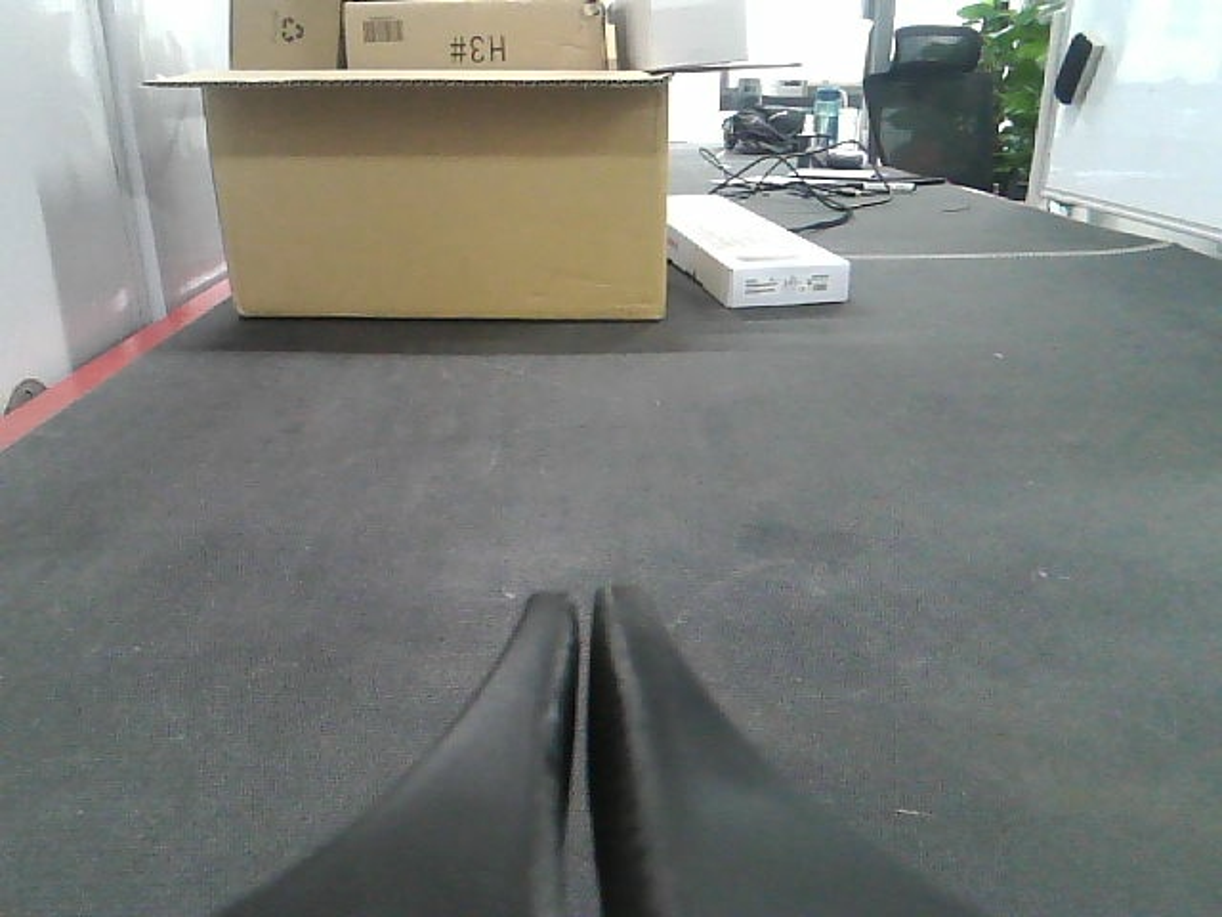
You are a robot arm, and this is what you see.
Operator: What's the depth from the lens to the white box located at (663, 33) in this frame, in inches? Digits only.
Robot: 32.3
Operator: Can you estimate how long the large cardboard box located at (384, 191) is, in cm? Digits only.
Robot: 43.6
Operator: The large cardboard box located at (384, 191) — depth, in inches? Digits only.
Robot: 36.4
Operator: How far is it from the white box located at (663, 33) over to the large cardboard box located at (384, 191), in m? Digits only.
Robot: 0.307
